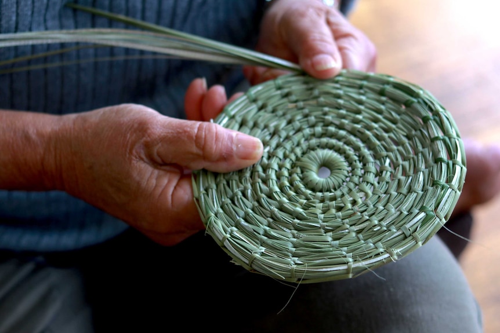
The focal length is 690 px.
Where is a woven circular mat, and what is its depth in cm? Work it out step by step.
Pixel: (334, 177)
Opposite edges: (202, 216), (459, 138)
Size in the image = √((459 − 202)² + (216 − 138)²) = 269 px
True size ≈ 16.5 cm
Distance = focal length × true size / size in the image = 690 × 16.5 / 269 = 42.3 cm
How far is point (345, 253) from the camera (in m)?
0.385
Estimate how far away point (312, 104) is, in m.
0.464
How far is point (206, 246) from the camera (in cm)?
49.3
